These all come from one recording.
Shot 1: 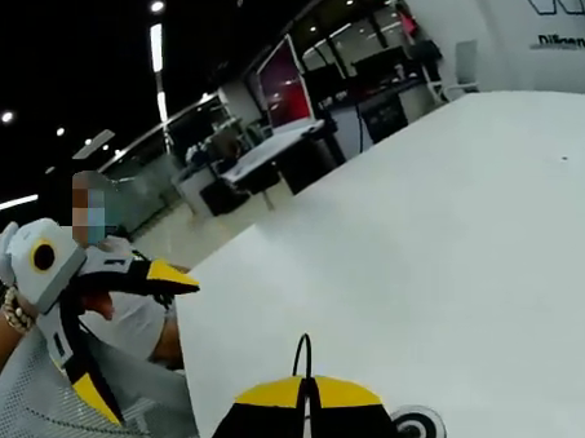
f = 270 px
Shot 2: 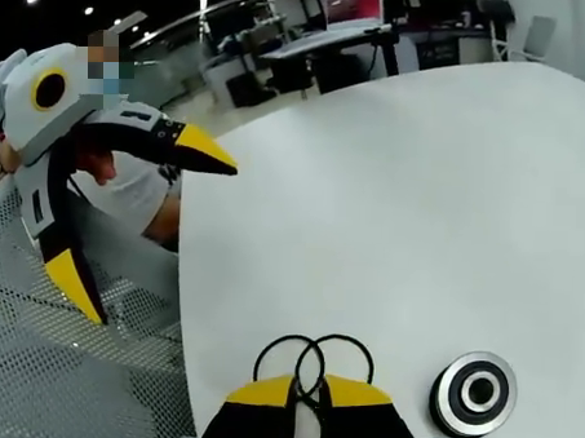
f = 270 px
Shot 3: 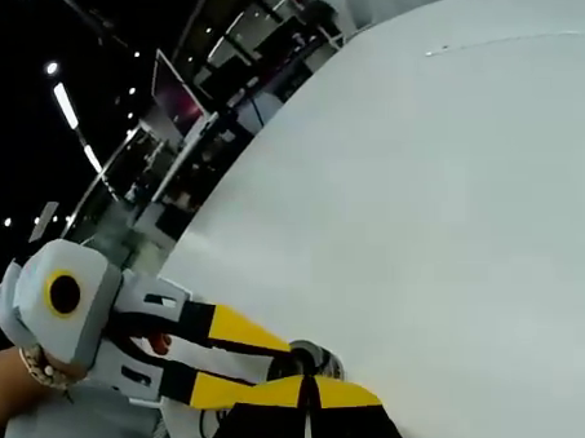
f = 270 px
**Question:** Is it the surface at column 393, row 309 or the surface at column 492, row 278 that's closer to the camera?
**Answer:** surface at column 492, row 278

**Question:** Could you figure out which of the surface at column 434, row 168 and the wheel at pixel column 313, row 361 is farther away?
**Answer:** surface at column 434, row 168

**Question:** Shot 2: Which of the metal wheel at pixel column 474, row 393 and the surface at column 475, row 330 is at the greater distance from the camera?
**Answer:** surface at column 475, row 330

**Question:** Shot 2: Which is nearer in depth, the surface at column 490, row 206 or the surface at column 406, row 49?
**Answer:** surface at column 490, row 206

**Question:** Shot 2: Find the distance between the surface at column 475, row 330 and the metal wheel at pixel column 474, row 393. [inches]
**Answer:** 1.8

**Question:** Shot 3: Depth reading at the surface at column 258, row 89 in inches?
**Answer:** 79.9

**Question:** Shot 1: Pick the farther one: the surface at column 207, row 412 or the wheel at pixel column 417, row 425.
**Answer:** surface at column 207, row 412

